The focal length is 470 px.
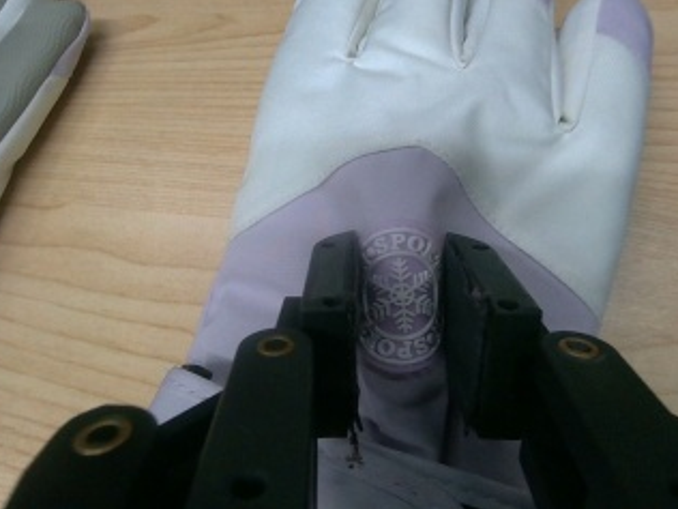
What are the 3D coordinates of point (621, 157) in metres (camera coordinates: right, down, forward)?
(0.059, -0.020, 0.096)

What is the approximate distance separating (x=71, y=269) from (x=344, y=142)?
0.377ft

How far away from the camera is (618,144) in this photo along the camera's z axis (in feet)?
0.317

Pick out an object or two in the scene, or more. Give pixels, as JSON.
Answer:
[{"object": "fabric", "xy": [447, 114]}]

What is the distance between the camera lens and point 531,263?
0.097m

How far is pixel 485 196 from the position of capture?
9.6 centimetres

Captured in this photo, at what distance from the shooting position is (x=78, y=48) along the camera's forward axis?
0.627 ft

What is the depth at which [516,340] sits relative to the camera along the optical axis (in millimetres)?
68

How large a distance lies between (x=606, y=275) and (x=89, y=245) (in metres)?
0.159

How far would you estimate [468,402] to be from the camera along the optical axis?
0.243ft

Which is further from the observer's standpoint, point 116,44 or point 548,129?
point 116,44

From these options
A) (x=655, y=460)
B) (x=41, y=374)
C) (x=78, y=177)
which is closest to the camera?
(x=655, y=460)

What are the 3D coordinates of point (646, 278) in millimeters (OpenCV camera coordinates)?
(86, 7, 127)

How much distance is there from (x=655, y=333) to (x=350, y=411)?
9.6cm

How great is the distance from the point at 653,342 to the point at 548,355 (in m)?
0.077

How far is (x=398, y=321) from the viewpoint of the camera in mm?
90

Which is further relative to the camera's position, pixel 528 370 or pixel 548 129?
pixel 548 129

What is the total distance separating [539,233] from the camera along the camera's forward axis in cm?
9.6
